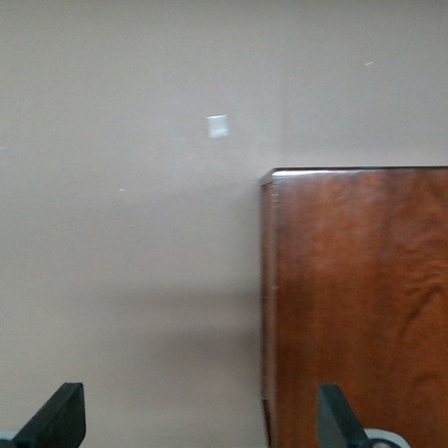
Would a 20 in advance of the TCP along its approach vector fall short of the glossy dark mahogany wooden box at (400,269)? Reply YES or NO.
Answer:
NO
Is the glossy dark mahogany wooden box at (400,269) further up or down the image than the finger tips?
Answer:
up
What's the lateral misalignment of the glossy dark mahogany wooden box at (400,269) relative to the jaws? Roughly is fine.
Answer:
18 cm right
